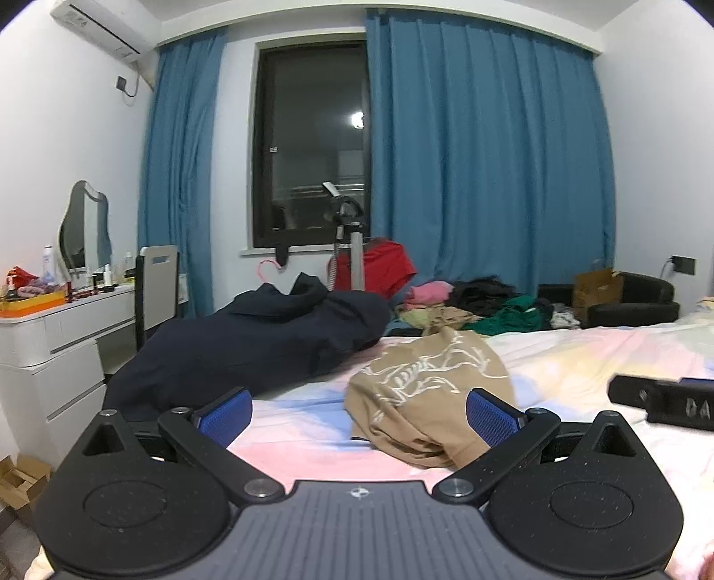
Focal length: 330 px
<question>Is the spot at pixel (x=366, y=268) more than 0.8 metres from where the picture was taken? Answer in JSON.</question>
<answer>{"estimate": true}</answer>
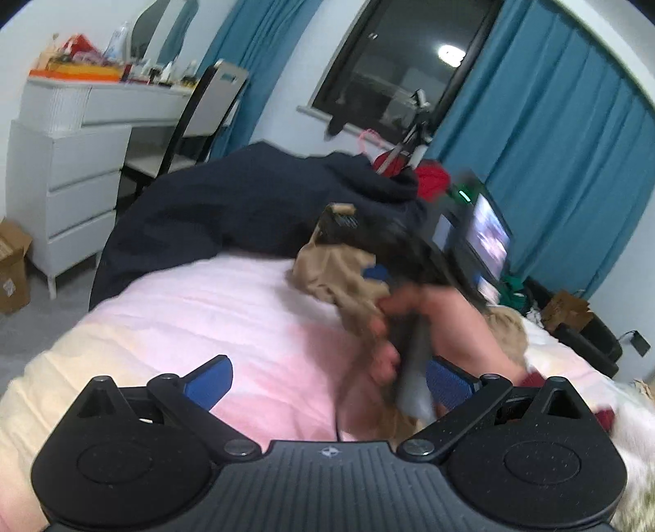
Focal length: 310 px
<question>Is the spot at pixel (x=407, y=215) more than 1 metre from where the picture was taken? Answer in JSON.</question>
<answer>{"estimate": false}</answer>
